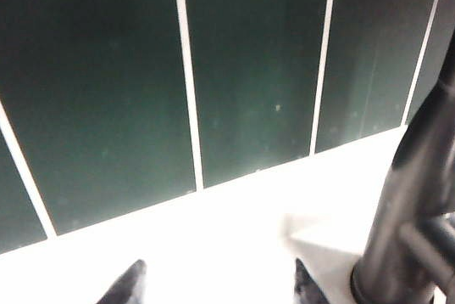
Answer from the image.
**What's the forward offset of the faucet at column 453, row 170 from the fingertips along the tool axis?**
Around 70 millimetres to go.

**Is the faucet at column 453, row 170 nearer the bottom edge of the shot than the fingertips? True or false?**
False.

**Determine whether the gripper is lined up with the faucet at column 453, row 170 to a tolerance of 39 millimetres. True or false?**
False

